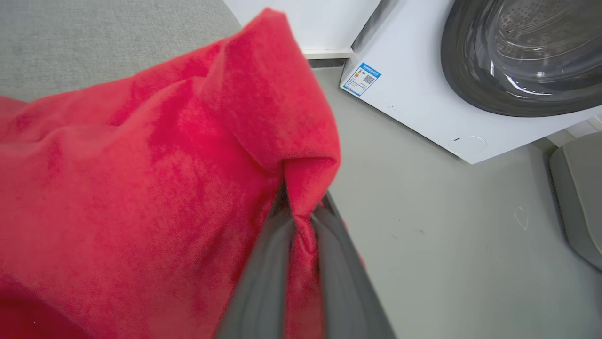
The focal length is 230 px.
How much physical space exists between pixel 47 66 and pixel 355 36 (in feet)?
2.44

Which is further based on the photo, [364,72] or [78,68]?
[364,72]

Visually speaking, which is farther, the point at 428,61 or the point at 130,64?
the point at 428,61

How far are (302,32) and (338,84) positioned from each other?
0.21 metres

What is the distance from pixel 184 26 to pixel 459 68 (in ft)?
1.96

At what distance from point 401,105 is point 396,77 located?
8.9 centimetres

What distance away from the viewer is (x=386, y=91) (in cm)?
70.5

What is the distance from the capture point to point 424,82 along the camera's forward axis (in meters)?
0.64

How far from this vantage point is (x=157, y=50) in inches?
7.14

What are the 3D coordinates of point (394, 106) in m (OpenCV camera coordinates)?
(0.297, -0.191, 0.724)

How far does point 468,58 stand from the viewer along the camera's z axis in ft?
1.69

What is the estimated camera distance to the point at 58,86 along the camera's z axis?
138mm

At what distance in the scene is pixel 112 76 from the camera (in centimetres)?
15.6

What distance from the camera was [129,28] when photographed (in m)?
0.18

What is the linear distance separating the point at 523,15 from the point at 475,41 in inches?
3.69

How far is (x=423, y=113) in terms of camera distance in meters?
0.67

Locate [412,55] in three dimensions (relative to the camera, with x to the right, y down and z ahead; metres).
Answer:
(0.292, -0.289, 0.590)

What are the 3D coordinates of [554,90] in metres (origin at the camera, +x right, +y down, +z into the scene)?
(0.598, -0.180, 0.510)

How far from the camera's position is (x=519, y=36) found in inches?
18.59

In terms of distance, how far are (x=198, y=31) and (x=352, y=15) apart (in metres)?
0.56

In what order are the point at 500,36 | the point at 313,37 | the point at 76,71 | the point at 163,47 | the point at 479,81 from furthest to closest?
1. the point at 313,37
2. the point at 479,81
3. the point at 500,36
4. the point at 163,47
5. the point at 76,71

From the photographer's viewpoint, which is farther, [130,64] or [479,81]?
[479,81]

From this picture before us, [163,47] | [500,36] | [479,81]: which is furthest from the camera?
[479,81]
